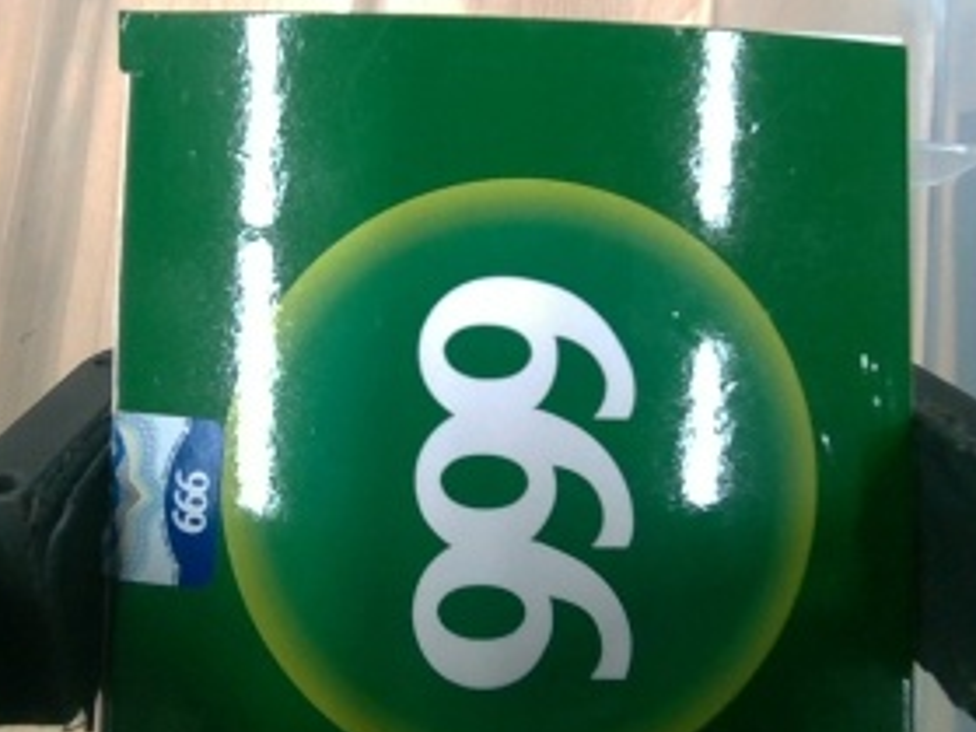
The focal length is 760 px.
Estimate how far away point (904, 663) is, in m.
0.072
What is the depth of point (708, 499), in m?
0.072
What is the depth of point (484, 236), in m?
0.072
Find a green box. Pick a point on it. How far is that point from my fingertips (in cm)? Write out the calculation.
Where the fingertips would meet: at (470, 383), depth ≈ 11.4 cm
Green box: at (515, 355), depth ≈ 7.2 cm
Ahead = object depth - fingertip depth = 7.2 - 11.4 = -4.2 cm
Right of the fingertips ≈ 0.1 cm
Down from the fingertips ≈ -0.5 cm
Straight-line distance = √(ahead² + right² + down²) = √((-4.2)² + 0.1² + (-0.5)²) = 4.2 cm
